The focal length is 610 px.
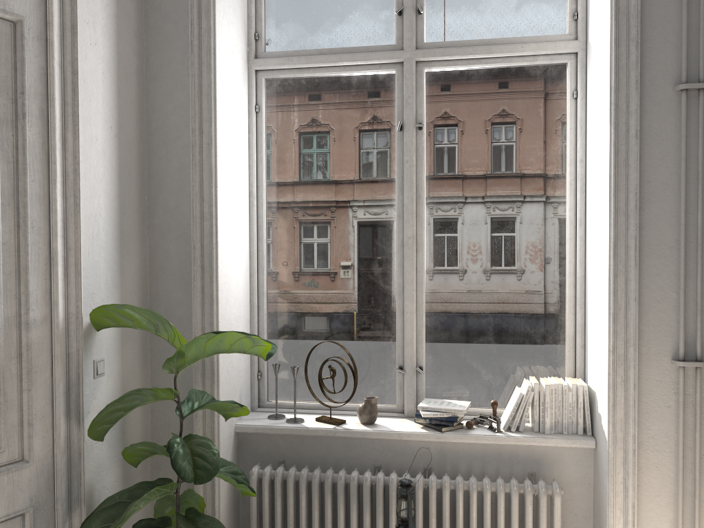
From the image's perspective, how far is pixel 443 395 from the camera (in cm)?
328

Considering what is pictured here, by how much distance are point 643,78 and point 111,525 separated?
9.09 feet

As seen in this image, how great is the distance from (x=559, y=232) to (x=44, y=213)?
7.86ft

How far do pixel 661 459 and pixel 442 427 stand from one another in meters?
0.97

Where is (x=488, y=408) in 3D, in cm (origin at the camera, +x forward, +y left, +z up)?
(325, -73, -74)

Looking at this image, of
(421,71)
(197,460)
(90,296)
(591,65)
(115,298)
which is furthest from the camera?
(421,71)

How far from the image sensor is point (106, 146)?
2.64 m

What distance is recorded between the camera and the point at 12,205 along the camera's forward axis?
2.18 meters

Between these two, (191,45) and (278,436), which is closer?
(191,45)

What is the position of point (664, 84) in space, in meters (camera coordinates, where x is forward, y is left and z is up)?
(2.59, -1.33, 0.79)

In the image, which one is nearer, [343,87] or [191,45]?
[191,45]

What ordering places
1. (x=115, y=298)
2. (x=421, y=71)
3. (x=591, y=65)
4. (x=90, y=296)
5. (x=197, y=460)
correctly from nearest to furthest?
(x=197, y=460), (x=90, y=296), (x=115, y=298), (x=591, y=65), (x=421, y=71)

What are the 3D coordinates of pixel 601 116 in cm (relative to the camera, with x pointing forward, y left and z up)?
(279, -114, 70)

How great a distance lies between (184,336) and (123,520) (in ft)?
2.99

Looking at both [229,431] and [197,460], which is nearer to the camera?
[197,460]

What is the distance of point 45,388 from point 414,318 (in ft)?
5.83

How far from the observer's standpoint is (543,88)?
316cm

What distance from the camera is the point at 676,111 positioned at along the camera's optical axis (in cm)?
259

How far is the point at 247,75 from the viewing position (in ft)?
11.0

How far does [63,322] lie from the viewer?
2.34 m

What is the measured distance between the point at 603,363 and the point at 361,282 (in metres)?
1.28

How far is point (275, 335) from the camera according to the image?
342cm

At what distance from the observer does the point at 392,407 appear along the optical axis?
10.9ft
